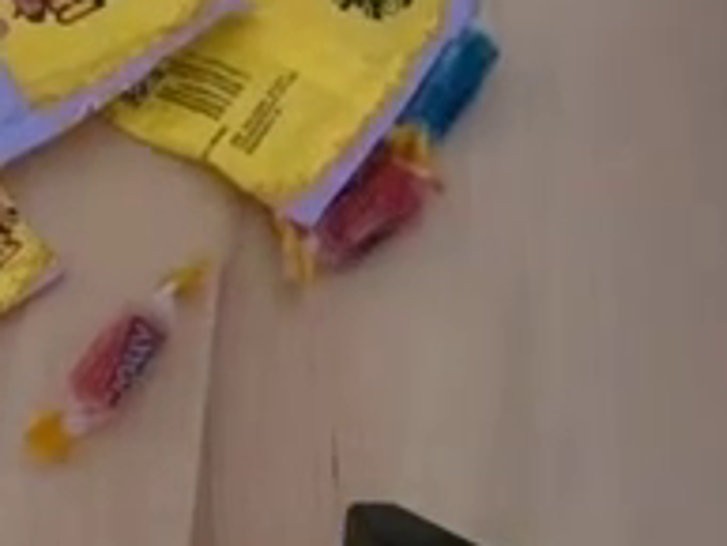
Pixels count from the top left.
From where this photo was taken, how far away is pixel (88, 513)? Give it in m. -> 0.278 metres
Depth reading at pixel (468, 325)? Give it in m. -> 0.311 metres
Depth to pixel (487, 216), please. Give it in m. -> 0.323 metres
